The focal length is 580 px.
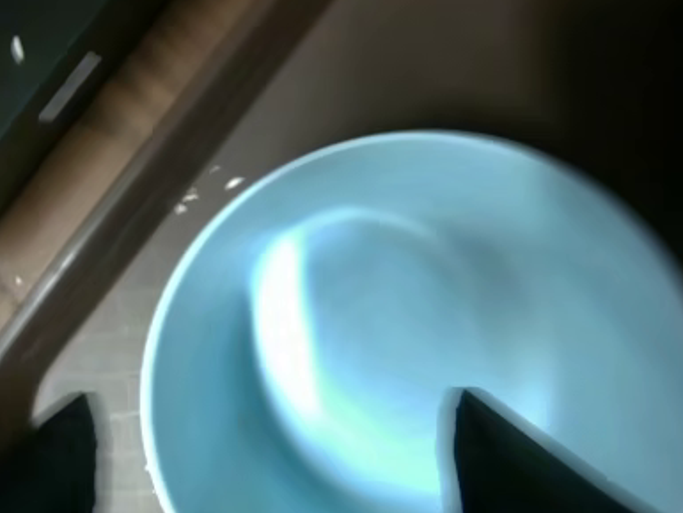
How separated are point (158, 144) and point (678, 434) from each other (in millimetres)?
146

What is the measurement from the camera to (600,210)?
127 millimetres

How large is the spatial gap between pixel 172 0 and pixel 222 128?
0.138ft

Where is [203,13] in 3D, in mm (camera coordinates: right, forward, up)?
(-42, 167, 73)

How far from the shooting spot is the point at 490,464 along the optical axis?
7.9cm

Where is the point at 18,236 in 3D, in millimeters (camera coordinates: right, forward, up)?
(-102, 170, 6)

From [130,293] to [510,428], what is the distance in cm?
12.5

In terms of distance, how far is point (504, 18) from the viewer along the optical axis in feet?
0.558

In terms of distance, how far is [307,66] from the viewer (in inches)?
6.63

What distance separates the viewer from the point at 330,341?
17.4 cm

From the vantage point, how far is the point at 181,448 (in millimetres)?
141

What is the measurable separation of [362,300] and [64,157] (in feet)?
0.334

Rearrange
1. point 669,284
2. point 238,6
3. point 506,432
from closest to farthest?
1. point 506,432
2. point 669,284
3. point 238,6

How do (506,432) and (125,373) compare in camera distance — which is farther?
(125,373)

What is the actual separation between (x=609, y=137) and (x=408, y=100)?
0.057 meters

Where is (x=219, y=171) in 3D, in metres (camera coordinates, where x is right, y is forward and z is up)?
(-0.037, 0.169, 0.026)

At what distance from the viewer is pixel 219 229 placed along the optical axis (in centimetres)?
13.0

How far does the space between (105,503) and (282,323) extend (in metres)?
0.081

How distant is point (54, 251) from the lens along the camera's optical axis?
0.560 ft

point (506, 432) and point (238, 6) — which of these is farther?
point (238, 6)

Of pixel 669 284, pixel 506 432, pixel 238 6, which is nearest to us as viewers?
pixel 506 432

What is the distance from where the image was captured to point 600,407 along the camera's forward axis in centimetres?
15.4

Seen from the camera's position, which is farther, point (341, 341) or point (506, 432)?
point (341, 341)
